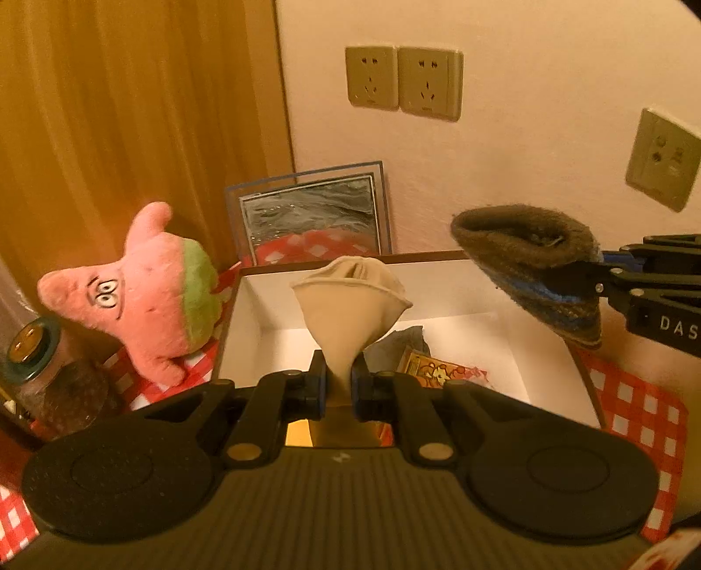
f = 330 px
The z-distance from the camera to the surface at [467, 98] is 31.8 centimetres.
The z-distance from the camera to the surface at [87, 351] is 33.7 centimetres.
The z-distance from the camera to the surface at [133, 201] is 36.6 centimetres.
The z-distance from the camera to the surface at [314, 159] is 54.3 centimetres.
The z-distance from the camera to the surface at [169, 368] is 36.6 centimetres.
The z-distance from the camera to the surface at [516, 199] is 34.9 centimetres.
